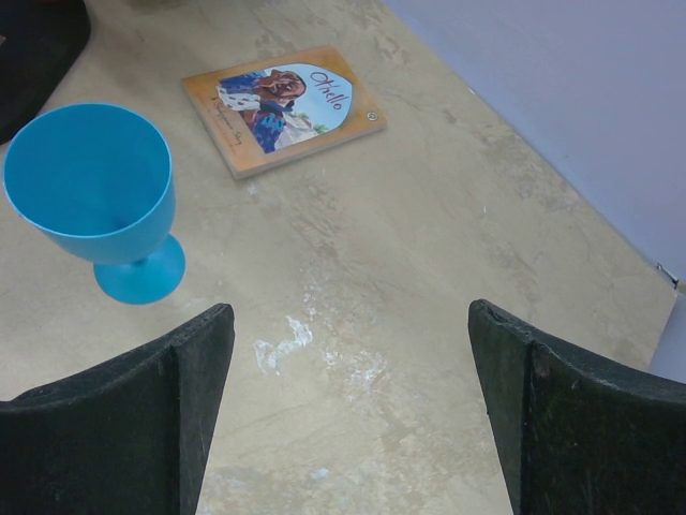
What's the range from the camera to pixel column 355, row 104? Tell me briefly. Answer: Along the camera's viewing axis, pixel column 355, row 104 is 50.3cm out.
What's the range from the camera to pixel column 244, row 73? Tell me briefly. Answer: Along the camera's viewing axis, pixel column 244, row 73 is 47.2cm out.
What's the range from the camera to pixel column 293, row 86? Tell me briefly. Answer: Along the camera's viewing axis, pixel column 293, row 86 is 48.5cm out.
